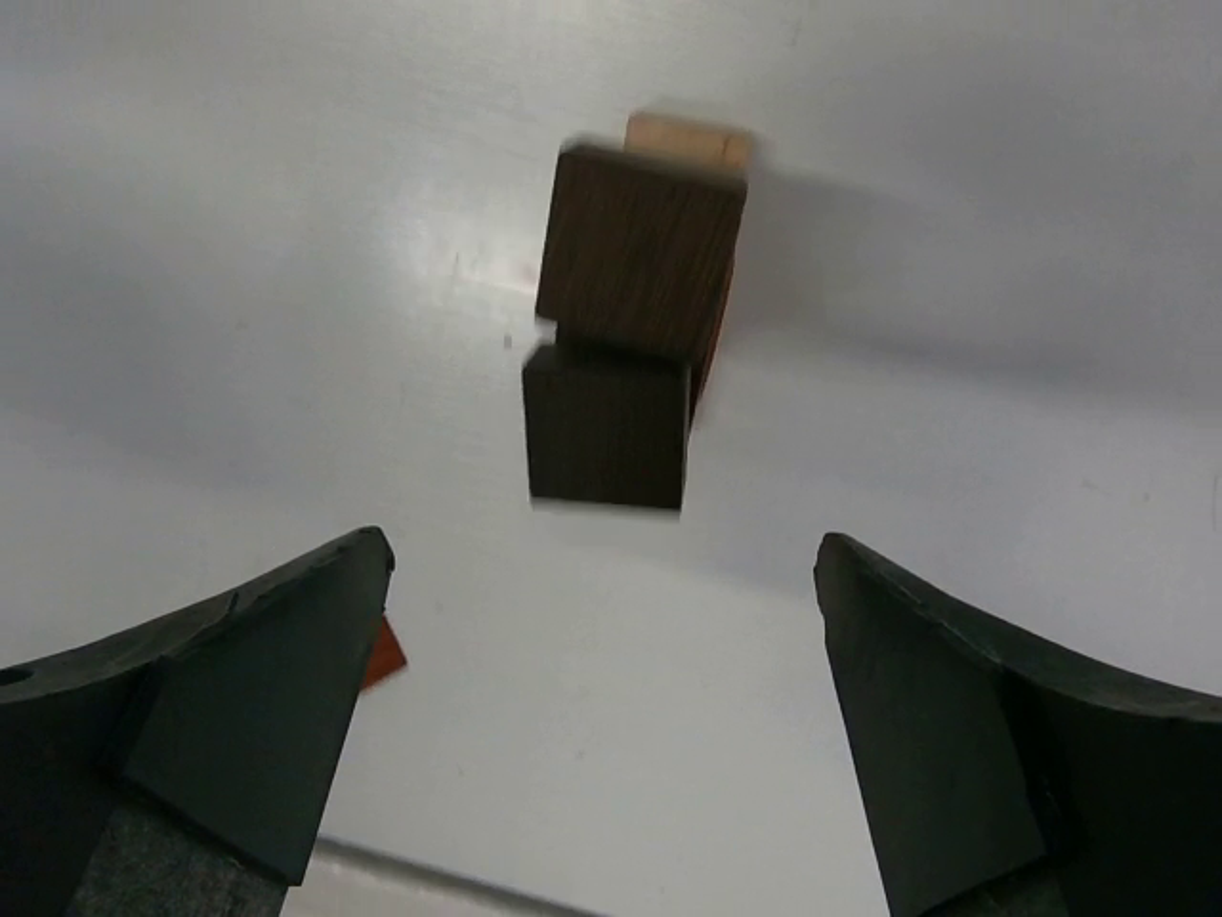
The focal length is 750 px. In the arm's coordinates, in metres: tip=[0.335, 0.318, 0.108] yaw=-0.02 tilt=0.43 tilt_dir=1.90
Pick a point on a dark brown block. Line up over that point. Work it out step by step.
Dark brown block: at (604, 409)
Spot straight below the gripper: (657, 384)
Error right in the image ~ 0.002 m
Error up in the image ~ 0.030 m (measured parallel to the ground, though from here the point appears below the landing spot)
Image right, in the arm's axes = (cos(yaw), sin(yaw)) = (cos(-0.02), sin(-0.02)) = (1.000, -0.020)
Image up, in the arm's axes = (-sin(yaw), cos(yaw)) = (0.020, 1.000)
Move = error right * image right + error up * image up = 0.002 * (1.000, -0.020) + 0.030 * (0.020, 1.000) = (0.003, 0.030) m
New position = tip + move = (0.335, 0.318) + (0.003, 0.030) = (0.338, 0.348) m
Length of the move = sqrt(0.003**2 + 0.030**2) = 0.030 m
Lined up to begin with (within 0.02 m)? 0.030 >= 0.02, so no
